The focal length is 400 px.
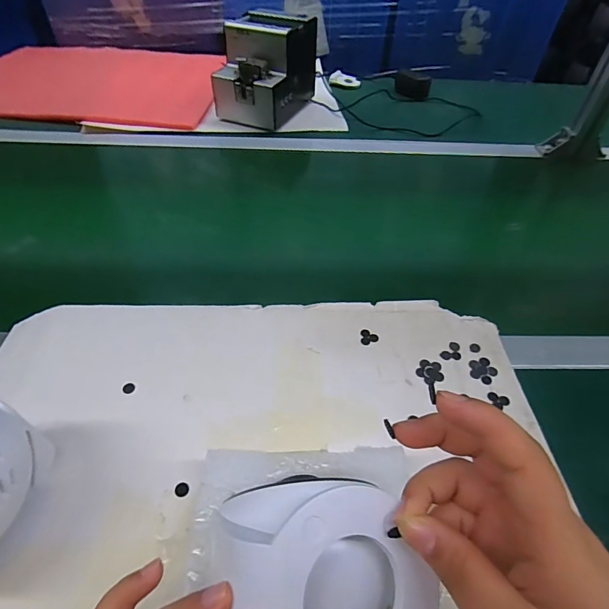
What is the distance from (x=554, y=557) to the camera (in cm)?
13.5

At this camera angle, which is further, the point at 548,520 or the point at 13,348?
the point at 13,348

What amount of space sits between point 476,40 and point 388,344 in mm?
994

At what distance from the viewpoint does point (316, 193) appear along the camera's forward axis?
4.368 ft

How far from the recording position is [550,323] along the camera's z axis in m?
1.68

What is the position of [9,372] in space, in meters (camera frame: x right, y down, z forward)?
(-0.271, 0.062, 0.364)

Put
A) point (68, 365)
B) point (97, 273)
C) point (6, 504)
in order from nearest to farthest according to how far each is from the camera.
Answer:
1. point (6, 504)
2. point (68, 365)
3. point (97, 273)

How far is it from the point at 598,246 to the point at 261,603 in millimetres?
1778

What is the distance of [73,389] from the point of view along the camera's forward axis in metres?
0.36

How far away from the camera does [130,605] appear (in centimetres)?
18.0

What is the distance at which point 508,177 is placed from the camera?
98.5 cm

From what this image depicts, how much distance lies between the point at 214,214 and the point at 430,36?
2.730 feet

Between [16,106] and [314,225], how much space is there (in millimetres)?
868

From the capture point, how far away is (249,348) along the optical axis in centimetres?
39.6

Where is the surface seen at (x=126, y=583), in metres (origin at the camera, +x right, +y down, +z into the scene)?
(-0.082, 0.129, 0.183)

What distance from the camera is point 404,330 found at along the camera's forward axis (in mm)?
414

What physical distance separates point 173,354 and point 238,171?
104.8 cm

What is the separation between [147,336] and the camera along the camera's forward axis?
1.269ft

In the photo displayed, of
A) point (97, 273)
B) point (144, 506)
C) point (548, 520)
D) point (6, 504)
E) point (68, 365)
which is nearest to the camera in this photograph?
point (548, 520)

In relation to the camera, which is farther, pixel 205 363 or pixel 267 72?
pixel 267 72

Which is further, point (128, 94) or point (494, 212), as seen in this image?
point (494, 212)

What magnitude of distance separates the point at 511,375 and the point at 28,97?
920 millimetres

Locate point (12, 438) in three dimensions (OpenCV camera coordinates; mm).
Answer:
(-184, 85, 249)
